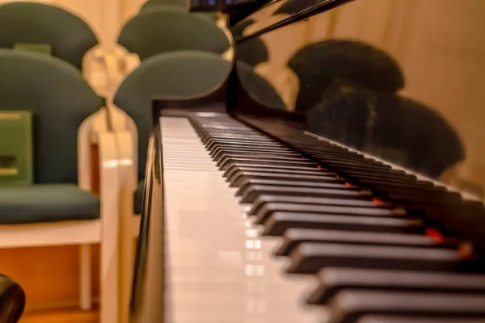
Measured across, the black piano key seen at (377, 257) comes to 10 mm.
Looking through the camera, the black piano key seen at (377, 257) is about 399 mm away.
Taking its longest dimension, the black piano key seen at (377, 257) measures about 90 mm.
